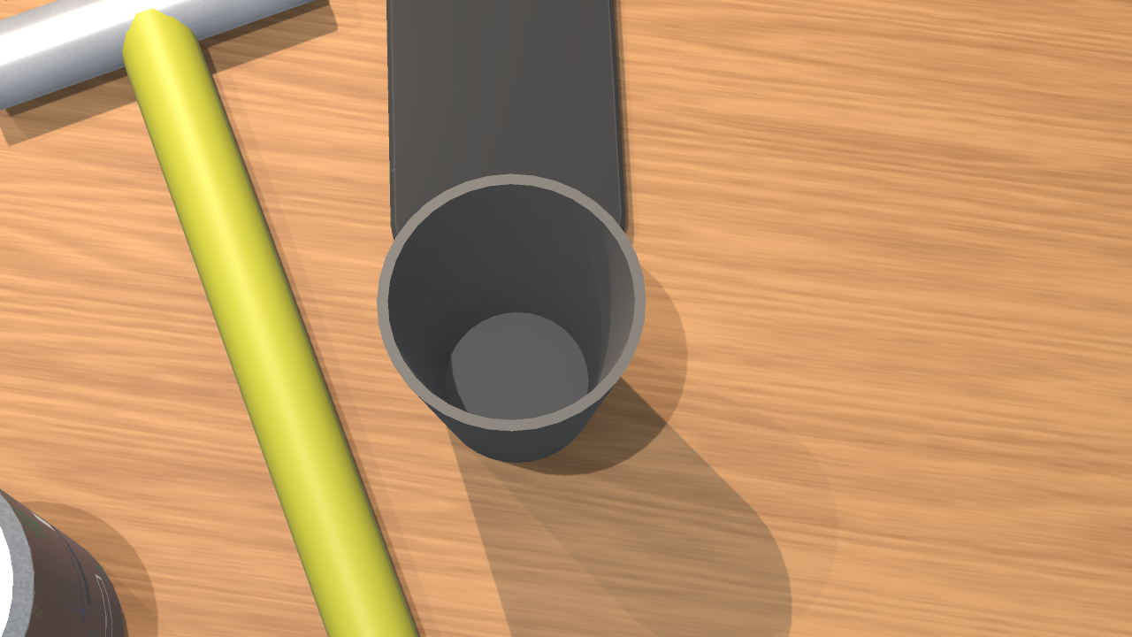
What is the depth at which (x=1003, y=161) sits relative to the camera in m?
0.607

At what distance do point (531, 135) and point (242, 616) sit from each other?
0.581ft

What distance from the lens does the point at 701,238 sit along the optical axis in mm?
598

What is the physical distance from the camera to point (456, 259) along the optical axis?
53.9 cm

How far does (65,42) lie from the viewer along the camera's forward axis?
1.934ft

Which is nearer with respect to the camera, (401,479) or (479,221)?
(479,221)

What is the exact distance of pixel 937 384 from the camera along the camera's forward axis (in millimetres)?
585

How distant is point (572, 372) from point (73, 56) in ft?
0.620

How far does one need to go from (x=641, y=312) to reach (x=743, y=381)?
96 mm

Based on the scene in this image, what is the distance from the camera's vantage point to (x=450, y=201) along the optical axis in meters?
0.507

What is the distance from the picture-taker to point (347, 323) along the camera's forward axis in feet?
1.933

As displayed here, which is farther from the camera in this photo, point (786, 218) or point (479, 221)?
point (786, 218)

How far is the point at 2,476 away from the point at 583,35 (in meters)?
0.233

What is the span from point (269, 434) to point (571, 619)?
4.22 inches

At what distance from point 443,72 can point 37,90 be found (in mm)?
131

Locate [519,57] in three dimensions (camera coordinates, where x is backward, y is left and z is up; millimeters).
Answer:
(-607, 15, 86)

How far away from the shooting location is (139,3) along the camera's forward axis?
0.592 m

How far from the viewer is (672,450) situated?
0.578 meters

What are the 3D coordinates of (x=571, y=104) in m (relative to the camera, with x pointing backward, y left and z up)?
(-0.603, -0.002, 0.070)

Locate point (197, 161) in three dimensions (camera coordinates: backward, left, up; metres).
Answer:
(-0.577, 0.115, 0.049)

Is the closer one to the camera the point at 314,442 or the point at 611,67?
the point at 314,442
